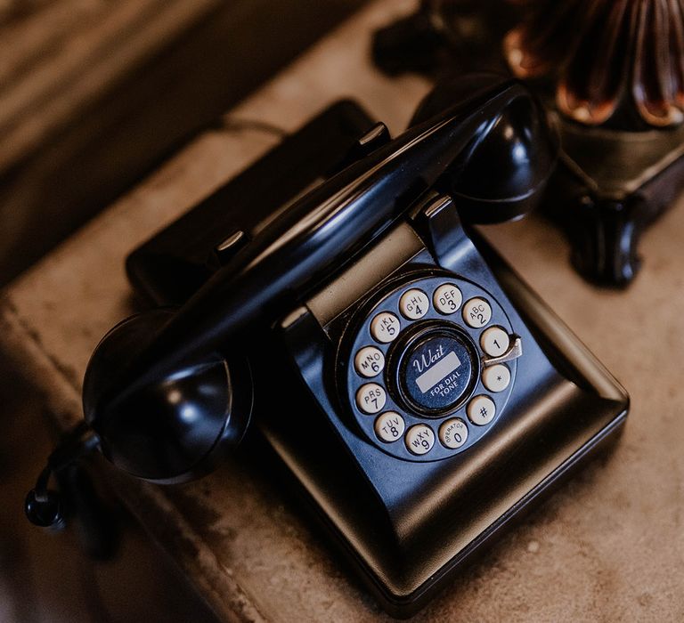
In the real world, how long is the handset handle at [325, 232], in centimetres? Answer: 21 centimetres
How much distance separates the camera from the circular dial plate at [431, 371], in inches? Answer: 21 inches
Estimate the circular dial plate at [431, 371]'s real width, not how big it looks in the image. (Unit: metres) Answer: 0.08 metres
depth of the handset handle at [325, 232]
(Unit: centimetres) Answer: 47 centimetres
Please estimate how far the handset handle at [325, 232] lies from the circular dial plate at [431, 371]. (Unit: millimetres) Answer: 88 millimetres
